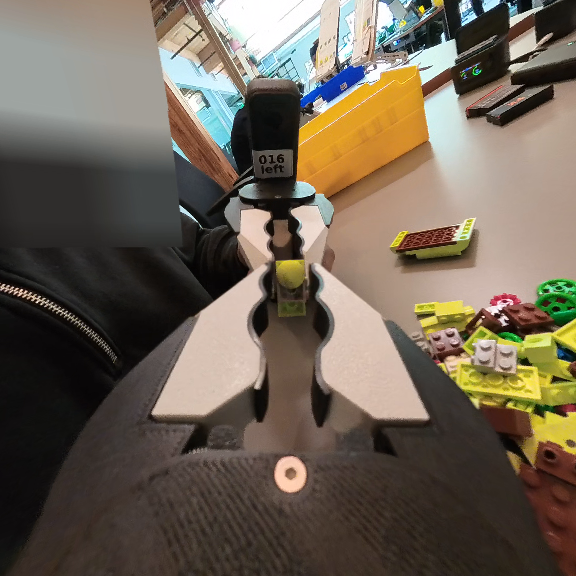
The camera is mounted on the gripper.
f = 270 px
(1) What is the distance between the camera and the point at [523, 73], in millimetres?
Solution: 357
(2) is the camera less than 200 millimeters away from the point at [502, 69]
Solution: No.
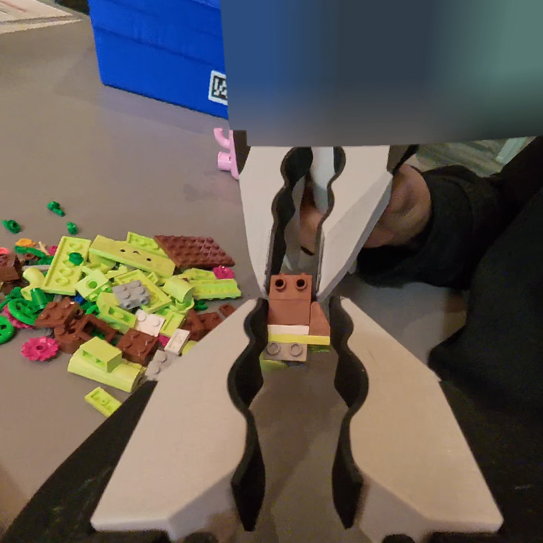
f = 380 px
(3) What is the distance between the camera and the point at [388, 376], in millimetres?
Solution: 90
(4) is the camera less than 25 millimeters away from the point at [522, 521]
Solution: No.
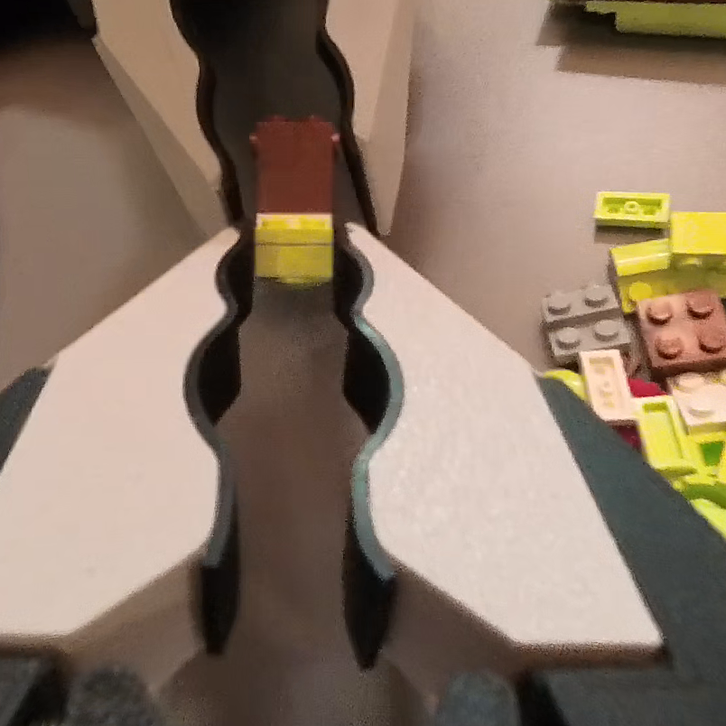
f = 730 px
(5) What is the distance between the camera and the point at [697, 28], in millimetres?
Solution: 193
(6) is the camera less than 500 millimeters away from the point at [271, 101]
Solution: Yes.
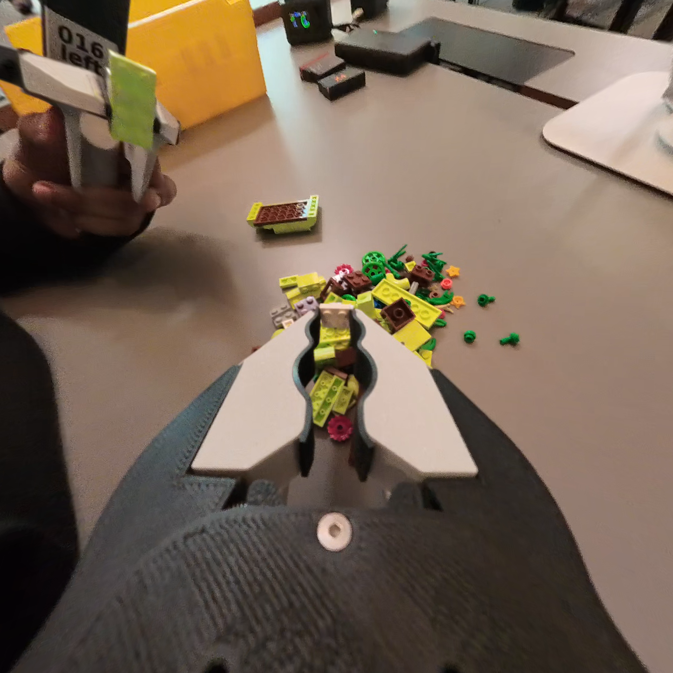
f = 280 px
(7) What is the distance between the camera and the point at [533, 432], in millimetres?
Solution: 156
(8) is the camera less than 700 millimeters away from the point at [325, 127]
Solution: Yes.
